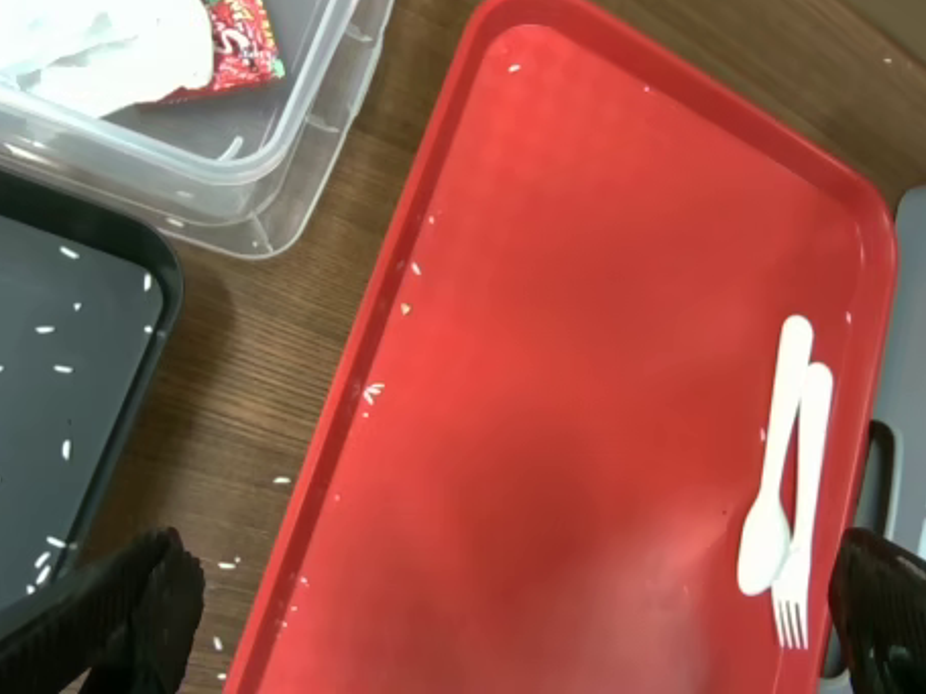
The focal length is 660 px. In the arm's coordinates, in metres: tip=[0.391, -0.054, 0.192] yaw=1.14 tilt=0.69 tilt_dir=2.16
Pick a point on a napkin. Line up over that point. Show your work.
Napkin: at (106, 53)
Going straight down, the gripper lands at: (326, 459)
Error right in the image ≈ -0.086 m
Error up in the image ≈ 0.150 m
Image right, in the arm's axes = (cos(yaw), sin(yaw)) = (cos(1.14), sin(1.14)) = (0.418, 0.909)
Image up, in the arm's axes = (-sin(yaw), cos(yaw)) = (-0.909, 0.418)
Move = error right × image right + error up × image up = -0.086 × (0.418, 0.909) + 0.150 × (-0.909, 0.418) = (-0.172, -0.015) m
New position = tip + move = (0.391, -0.054) + (-0.172, -0.015) = (0.219, -0.069) m
Length of the move = √((-0.172)² + (-0.015)²) = 0.173 m
Lined up before moving (within 0.02 m)? 0.173 ≥ 0.02, so no
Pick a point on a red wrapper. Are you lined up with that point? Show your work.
Red wrapper: at (241, 21)
Going straight down, the gripper lands at: (326, 459)
Error right in the image ≈ -0.041 m
Error up in the image ≈ 0.171 m
Image right, in the arm's axes = (cos(yaw), sin(yaw)) = (cos(1.14), sin(1.14)) = (0.418, 0.909)
Image up, in the arm's axes = (-sin(yaw), cos(yaw)) = (-0.909, 0.418)
Move = error right × image right + error up × image up = -0.041 × (0.418, 0.909) + 0.171 × (-0.909, 0.418) = (-0.173, 0.034) m
New position = tip + move = (0.391, -0.054) + (-0.173, 0.034) = (0.218, -0.020) m
Length of the move = √((-0.173)² + 0.034²) = 0.176 m
Lined up (within 0.02 m)? 0.176 ≥ 0.02, so no
